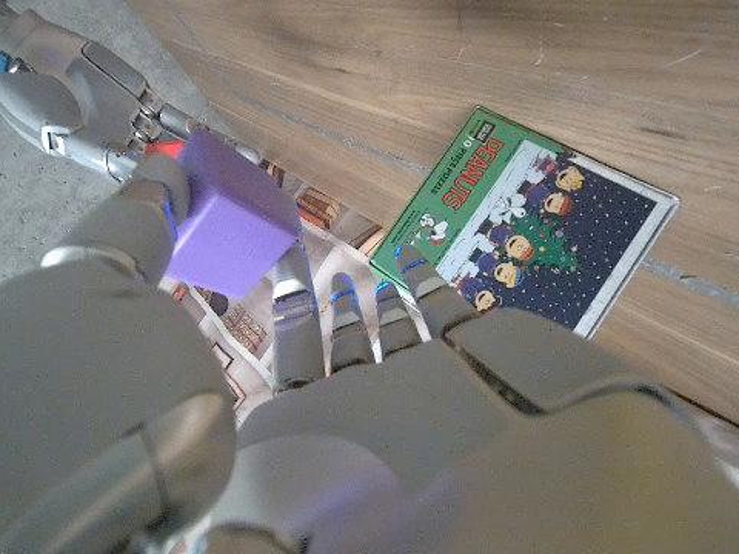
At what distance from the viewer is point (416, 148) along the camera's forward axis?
16.17 inches

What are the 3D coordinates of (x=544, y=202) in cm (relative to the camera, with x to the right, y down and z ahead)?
(12.6, -5.0, 26.8)

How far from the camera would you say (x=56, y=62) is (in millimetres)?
245

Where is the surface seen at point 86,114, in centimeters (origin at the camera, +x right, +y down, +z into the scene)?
(-22.0, -11.6, 24.9)

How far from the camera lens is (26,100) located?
0.652 feet

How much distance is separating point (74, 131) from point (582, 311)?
350mm

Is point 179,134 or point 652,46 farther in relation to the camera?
point 179,134

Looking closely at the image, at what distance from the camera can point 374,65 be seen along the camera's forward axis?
1.119 feet

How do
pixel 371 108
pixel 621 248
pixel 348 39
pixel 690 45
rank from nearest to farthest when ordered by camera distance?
pixel 690 45, pixel 621 248, pixel 348 39, pixel 371 108

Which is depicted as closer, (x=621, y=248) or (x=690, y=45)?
(x=690, y=45)

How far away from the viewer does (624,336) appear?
453 mm

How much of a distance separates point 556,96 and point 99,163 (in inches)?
12.05

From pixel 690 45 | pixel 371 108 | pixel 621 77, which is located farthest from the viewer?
pixel 371 108

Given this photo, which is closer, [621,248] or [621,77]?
[621,77]

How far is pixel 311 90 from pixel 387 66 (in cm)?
16.5

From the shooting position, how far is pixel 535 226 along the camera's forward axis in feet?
0.87

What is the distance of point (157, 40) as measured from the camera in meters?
0.70

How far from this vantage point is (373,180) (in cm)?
56.9

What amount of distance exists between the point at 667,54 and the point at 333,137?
409 millimetres

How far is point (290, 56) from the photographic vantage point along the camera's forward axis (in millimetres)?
424

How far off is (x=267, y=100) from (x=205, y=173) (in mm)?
539

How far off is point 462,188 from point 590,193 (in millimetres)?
86

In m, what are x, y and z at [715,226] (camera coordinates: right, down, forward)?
(0.229, -0.031, 0.257)
